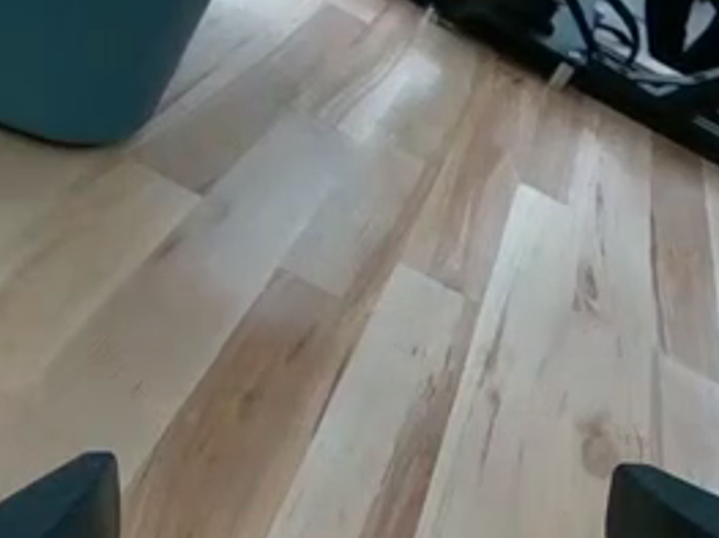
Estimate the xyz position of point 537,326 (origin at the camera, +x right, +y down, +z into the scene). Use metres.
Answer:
(0.084, 0.028, 0.426)

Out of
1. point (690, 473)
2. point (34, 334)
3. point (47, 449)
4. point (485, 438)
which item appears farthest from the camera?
point (690, 473)

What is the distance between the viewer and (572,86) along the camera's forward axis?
719 mm

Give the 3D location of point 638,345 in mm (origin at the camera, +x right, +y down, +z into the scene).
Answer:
(140, 39, 452)

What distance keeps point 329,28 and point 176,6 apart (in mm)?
269

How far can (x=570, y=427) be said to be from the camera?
0.374 metres

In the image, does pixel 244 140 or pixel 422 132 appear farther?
pixel 422 132

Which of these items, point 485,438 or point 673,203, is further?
point 673,203

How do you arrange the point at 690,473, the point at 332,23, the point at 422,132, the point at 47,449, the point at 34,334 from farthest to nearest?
the point at 332,23 > the point at 422,132 > the point at 690,473 > the point at 34,334 > the point at 47,449

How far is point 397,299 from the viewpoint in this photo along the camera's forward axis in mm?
396

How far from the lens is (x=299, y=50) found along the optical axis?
0.558m

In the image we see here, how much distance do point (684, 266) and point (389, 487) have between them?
0.316 meters

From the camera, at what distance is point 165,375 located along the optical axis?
0.991 ft

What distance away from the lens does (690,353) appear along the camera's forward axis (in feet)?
1.532

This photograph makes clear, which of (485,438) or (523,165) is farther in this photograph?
(523,165)

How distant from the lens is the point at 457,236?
460mm

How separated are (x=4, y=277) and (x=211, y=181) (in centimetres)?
12.4

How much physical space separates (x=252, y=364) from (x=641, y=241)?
0.312 m

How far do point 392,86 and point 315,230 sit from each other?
0.641 ft

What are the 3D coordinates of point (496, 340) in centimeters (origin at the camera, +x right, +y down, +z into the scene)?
(6.1, 3.3, 40.3)

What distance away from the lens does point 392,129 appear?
1.724 ft

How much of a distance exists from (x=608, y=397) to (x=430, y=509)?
0.137m

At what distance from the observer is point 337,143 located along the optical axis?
0.486 metres
